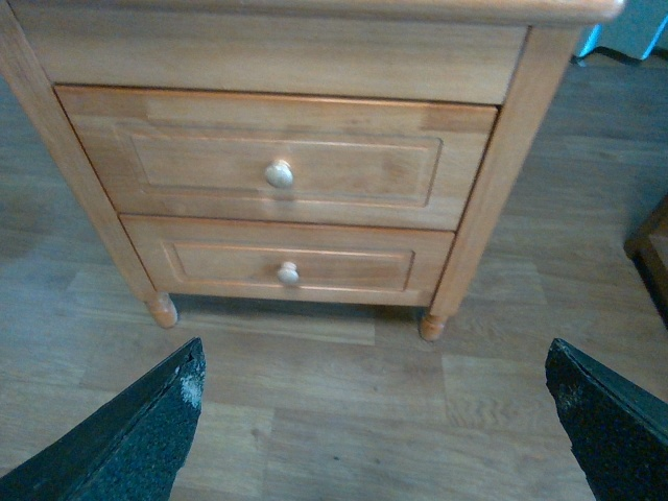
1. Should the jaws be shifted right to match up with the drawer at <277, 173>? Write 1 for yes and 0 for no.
0
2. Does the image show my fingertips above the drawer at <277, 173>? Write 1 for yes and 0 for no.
0.
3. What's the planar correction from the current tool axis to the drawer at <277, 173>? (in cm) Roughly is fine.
To line the gripper up with the drawer at <277, 173> in its own frame, it should move 6 centimetres left and 6 centimetres down.
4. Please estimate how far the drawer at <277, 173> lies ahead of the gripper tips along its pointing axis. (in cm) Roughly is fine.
The fingertips would draw even with the drawer at <277, 173> after a forward move of 29 centimetres.
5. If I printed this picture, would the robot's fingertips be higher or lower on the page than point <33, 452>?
In the picture, the robot's fingertips appear higher than point <33, 452>.
